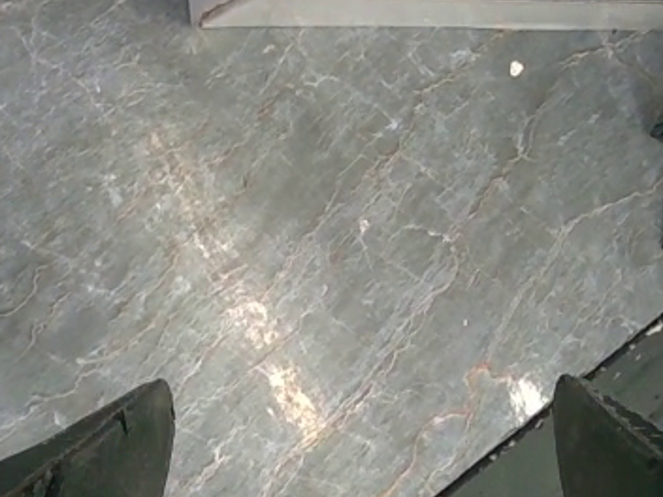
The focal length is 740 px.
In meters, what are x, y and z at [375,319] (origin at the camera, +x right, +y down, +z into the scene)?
(0.018, 0.028, 0.294)

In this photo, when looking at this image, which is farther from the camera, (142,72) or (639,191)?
(639,191)

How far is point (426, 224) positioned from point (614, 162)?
0.111 meters

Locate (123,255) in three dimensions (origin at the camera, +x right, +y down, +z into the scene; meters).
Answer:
(-0.068, 0.002, 0.247)

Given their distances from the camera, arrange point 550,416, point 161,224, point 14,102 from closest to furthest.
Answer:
point 14,102
point 161,224
point 550,416

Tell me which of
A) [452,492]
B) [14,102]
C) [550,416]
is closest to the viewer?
[14,102]

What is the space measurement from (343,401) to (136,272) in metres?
0.097

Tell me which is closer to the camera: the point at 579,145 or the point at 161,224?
the point at 161,224

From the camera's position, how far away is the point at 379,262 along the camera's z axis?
0.293 m

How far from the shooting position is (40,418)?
239mm

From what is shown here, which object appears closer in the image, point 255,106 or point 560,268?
point 255,106

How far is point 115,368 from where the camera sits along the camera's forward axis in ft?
0.816

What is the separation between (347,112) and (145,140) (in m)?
0.076

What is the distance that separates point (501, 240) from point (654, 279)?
0.105 meters

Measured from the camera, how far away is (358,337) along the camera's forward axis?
0.955 ft

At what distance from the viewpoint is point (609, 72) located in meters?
0.341

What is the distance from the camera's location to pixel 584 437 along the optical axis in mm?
122

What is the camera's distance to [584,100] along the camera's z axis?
1.102 ft

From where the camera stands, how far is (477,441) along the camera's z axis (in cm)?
32.5

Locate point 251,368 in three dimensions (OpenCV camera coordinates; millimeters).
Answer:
(-29, 44, 271)

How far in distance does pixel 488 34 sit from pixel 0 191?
0.195 meters

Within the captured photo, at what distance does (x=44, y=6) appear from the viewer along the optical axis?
0.757ft

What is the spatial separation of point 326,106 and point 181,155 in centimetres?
5.8
